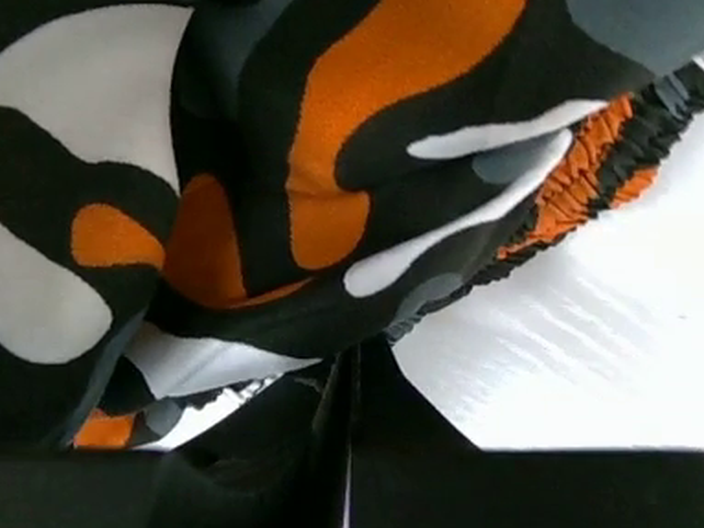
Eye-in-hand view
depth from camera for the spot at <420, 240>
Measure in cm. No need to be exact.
11 centimeters
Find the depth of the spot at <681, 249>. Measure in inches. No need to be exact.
6 inches
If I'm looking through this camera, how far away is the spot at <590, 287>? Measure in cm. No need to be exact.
15 centimeters
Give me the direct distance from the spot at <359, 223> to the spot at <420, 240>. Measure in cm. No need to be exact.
1 centimeter
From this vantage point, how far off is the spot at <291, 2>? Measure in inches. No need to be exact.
4 inches
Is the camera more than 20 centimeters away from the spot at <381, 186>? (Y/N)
N
